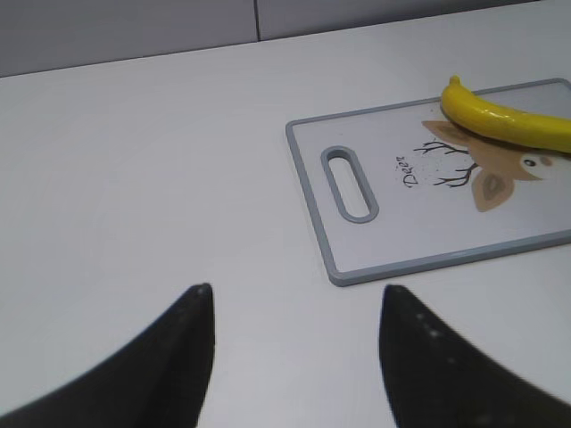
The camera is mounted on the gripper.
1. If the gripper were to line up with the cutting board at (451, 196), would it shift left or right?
Right
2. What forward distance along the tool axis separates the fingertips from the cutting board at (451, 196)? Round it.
31 centimeters
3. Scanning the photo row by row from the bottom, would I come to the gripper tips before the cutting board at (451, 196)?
Yes
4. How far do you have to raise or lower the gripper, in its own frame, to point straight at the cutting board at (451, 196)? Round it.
Down by 8 centimeters
